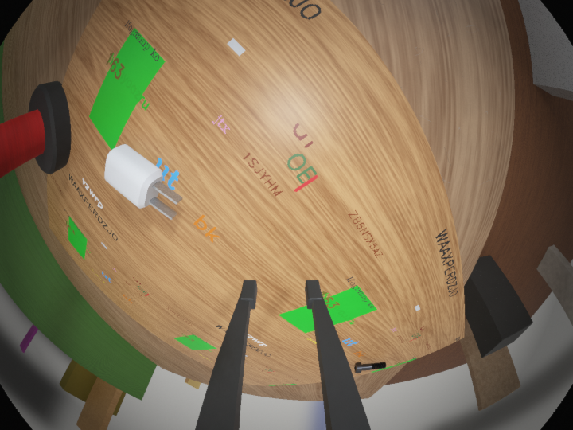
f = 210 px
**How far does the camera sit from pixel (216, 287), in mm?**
156 millimeters

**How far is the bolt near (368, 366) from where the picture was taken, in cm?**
20.4 centimeters

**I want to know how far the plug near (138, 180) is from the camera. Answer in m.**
0.090 meters

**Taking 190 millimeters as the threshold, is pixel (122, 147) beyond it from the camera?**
no

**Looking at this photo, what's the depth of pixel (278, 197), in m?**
0.108 meters

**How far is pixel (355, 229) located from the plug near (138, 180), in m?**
0.122 meters

